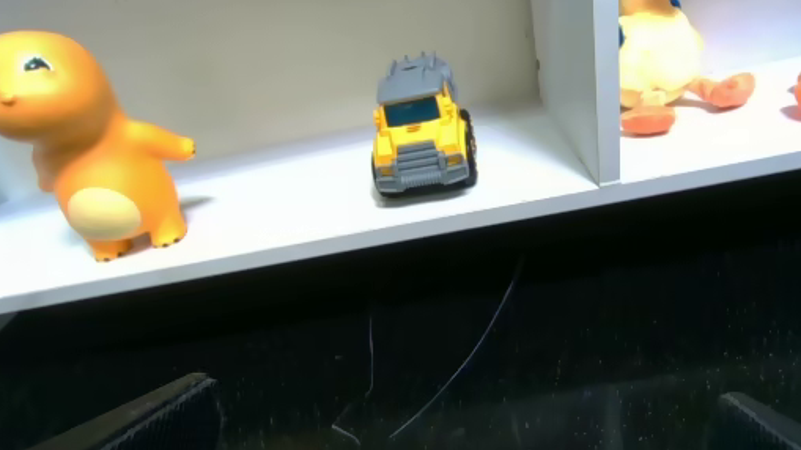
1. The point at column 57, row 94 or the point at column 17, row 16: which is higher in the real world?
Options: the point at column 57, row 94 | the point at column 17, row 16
the point at column 17, row 16
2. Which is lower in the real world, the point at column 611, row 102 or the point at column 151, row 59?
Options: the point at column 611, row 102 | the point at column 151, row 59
the point at column 611, row 102
